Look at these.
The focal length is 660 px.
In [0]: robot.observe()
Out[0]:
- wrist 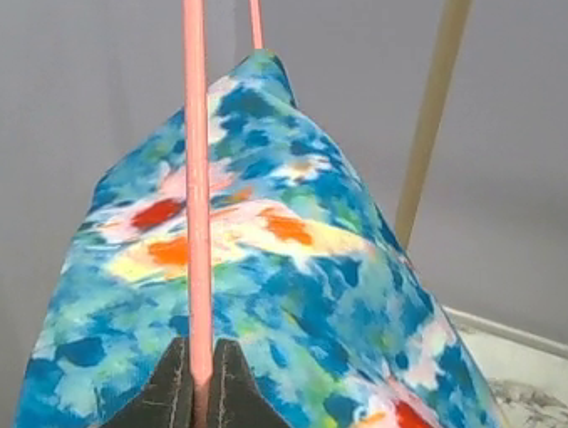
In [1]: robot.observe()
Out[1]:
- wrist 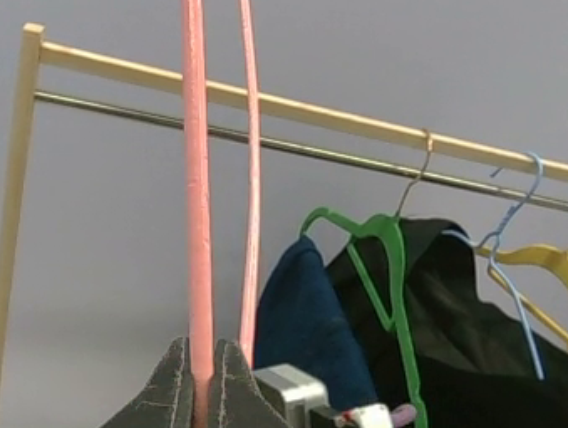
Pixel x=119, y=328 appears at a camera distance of 86 centimeters.
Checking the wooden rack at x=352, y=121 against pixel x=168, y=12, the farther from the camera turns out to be pixel x=168, y=12.
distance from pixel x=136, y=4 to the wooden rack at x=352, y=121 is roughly 31 centimeters
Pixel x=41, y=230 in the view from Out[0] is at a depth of 48 centimeters.
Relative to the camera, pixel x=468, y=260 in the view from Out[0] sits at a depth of 82 centimeters.
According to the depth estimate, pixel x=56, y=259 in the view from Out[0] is 51 centimeters from the camera.
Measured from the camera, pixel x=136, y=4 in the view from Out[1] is 71 centimeters away.
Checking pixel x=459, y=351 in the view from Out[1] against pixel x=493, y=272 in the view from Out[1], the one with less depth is pixel x=459, y=351 in the view from Out[1].
